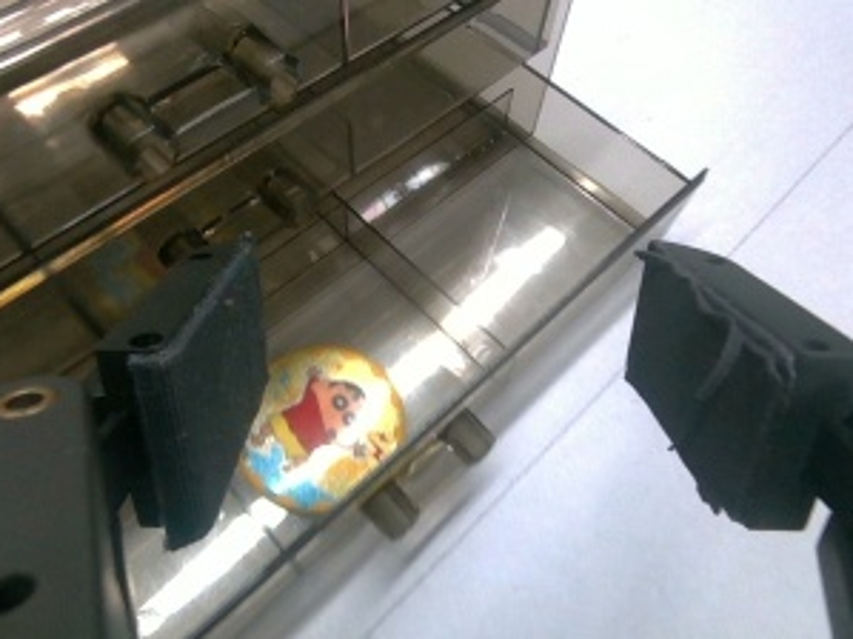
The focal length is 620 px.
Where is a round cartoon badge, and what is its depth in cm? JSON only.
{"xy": [326, 435], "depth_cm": 15.7}
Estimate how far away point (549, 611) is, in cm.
14.8
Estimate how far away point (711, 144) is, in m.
0.22
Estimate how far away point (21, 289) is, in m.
0.11
